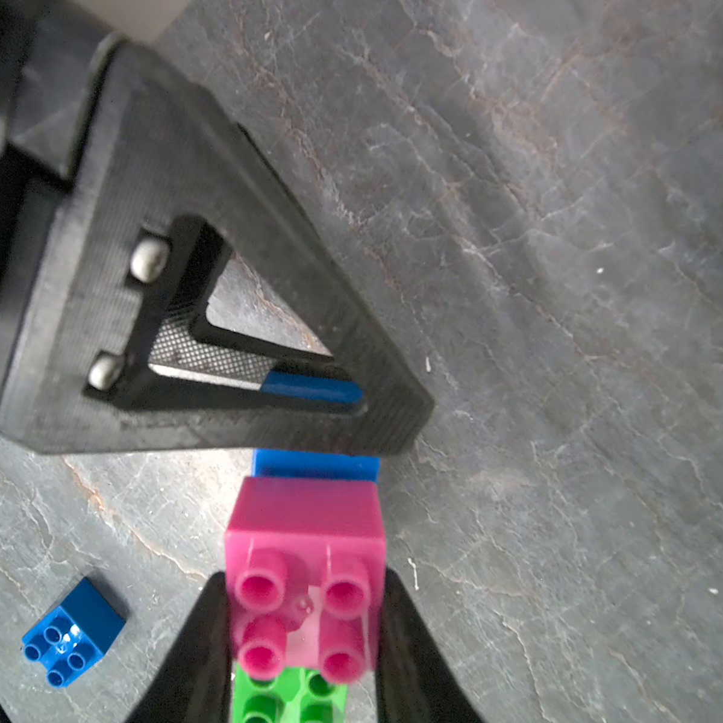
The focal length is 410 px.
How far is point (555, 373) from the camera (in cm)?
16.4
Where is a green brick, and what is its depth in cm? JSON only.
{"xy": [291, 699], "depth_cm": 10.5}
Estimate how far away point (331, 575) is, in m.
0.075
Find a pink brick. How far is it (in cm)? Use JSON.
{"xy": [303, 533], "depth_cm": 7.8}
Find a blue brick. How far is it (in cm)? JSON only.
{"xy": [70, 638], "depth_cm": 19.3}
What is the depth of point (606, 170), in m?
0.150
